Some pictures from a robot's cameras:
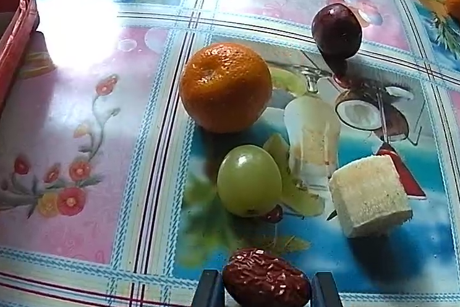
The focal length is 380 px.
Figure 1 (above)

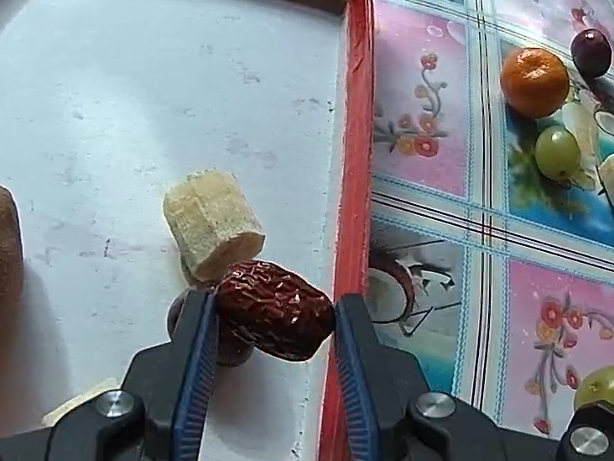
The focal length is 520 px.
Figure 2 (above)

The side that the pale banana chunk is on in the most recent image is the left.
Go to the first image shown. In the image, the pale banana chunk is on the right.
